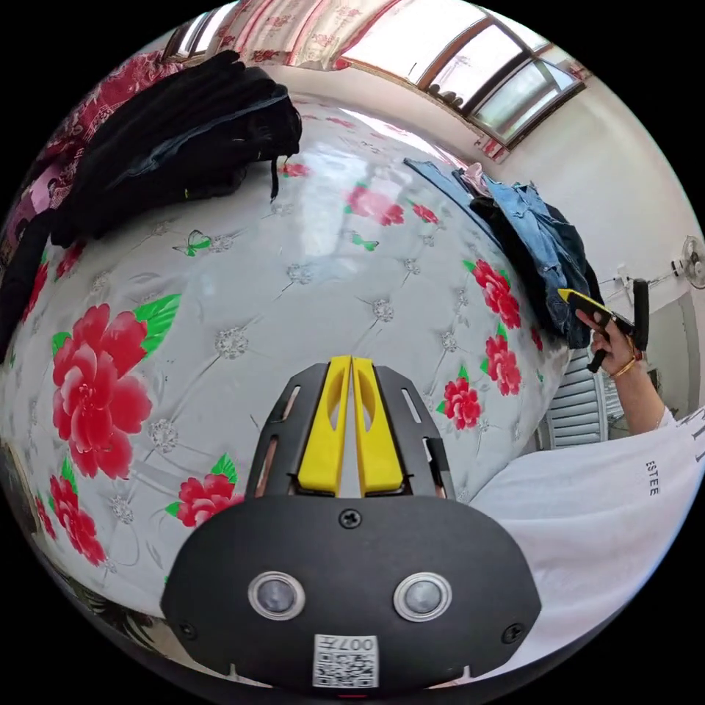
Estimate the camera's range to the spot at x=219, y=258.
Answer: Estimated at 22.3 cm.
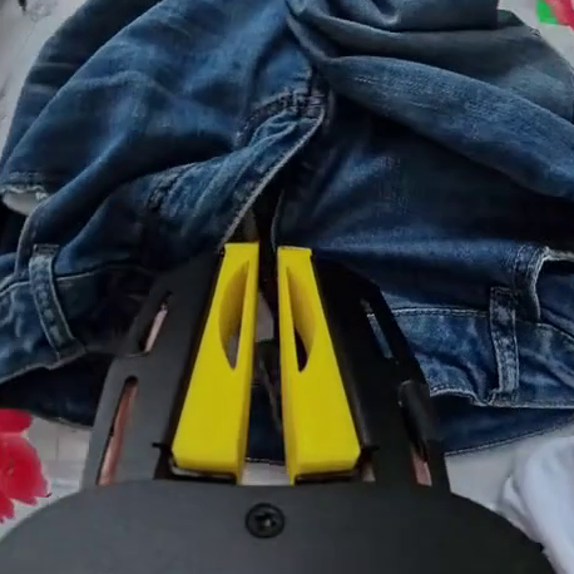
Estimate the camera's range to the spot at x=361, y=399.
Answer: Estimated at 7.5 cm.
